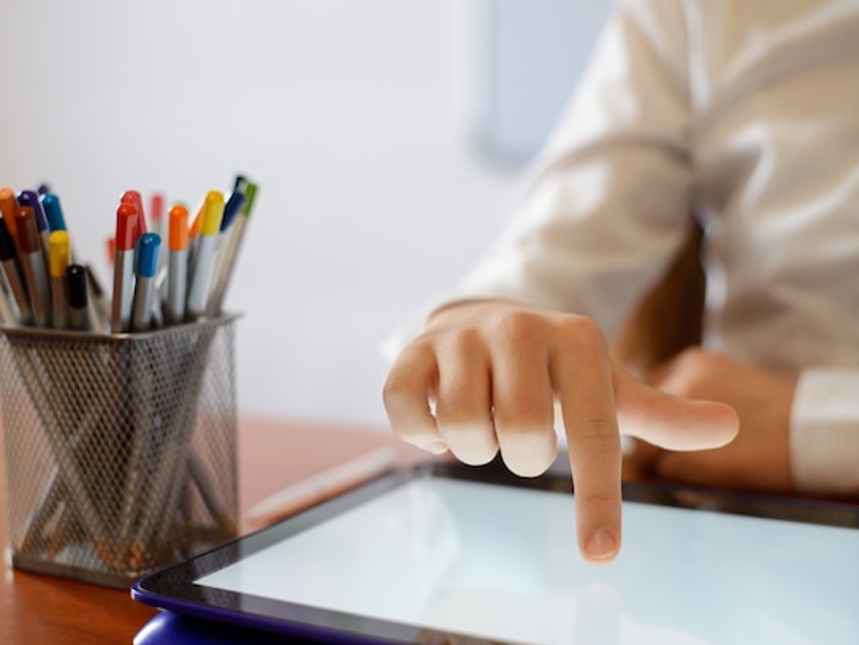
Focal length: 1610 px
**Question:** i need the depth for the point at <642, 56>
Answer in m.
**Answer:** 0.859 metres

**Question:** does the point at <682, 65> exceed 1 metre in distance from the camera
(yes/no)
**Answer:** No

**Question:** What is the distance between the camera and the point at <656, 183>? Answer in m.
**Answer:** 0.846 metres

**Question:** At what distance from the camera does the marker at <232, 246> appear? Answer in m.
**Answer:** 0.607 metres

**Question:** How far into the scene is the pen at <322, 487>, counting from the camera? Answer in m.
**Answer:** 0.700 metres

**Question:** Tell me the distance between the camera and the mesh pen holder. Answer in m.
**Answer:** 0.571 metres

